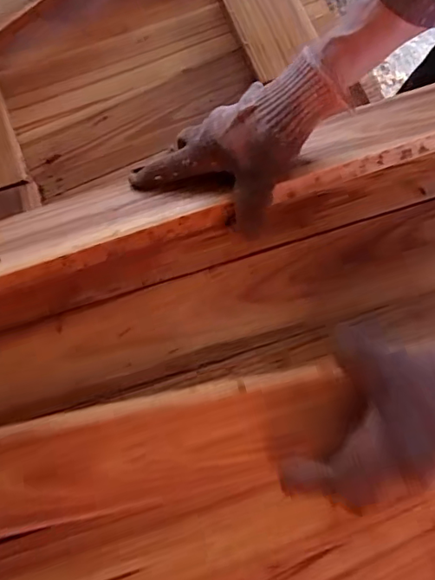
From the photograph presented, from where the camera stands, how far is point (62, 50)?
0.495 metres

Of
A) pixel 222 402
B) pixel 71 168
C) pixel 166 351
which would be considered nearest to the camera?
pixel 222 402

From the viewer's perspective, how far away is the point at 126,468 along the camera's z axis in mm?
390

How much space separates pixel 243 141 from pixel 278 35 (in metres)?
0.184

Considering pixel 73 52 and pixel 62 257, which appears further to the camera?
pixel 73 52

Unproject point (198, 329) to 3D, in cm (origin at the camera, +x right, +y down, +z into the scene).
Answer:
(-1.6, 2.9, 43.6)

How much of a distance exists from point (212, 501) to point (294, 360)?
119 millimetres

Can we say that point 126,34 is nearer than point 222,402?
No

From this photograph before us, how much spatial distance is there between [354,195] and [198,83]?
7.47 inches

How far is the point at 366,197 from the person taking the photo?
0.451 metres

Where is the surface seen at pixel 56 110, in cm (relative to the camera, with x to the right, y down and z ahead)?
(-15.8, -17.6, 48.9)

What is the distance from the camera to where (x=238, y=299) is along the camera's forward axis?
0.439 metres

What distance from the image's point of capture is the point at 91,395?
1.400 feet

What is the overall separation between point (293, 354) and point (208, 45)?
0.311 metres

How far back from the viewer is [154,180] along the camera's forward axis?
42.3 centimetres

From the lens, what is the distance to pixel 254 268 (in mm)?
441

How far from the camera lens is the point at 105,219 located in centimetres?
40.9

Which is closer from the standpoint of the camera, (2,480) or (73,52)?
(2,480)

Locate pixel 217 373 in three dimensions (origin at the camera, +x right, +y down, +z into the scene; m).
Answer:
(-0.001, 0.063, 0.434)

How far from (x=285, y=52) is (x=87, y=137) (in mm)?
208

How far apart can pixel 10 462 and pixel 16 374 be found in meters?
0.070

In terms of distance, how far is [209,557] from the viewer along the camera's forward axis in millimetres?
423

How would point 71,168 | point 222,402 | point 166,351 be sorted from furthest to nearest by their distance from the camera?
point 71,168 > point 166,351 > point 222,402
